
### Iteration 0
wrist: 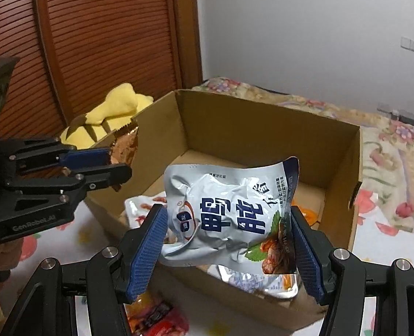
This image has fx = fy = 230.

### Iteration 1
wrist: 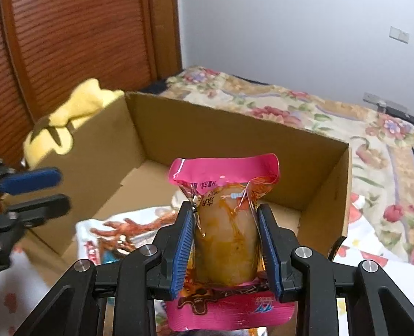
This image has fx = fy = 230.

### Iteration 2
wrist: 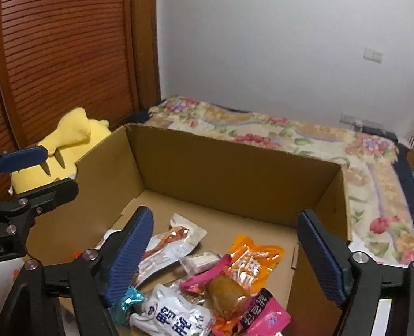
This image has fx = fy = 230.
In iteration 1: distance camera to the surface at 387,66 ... 119.5 cm.
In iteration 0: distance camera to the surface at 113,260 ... 7.5 cm.
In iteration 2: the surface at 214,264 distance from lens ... 25.2 cm.
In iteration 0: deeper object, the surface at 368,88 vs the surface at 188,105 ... The surface at 368,88.
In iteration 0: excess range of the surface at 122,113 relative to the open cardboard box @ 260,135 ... 36.8 cm.
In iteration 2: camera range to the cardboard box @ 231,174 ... 29.2 cm.
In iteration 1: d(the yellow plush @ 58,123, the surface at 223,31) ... 170.3 cm.
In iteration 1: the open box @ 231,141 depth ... 26.4 cm.
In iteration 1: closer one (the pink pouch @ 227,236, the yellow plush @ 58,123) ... The pink pouch.
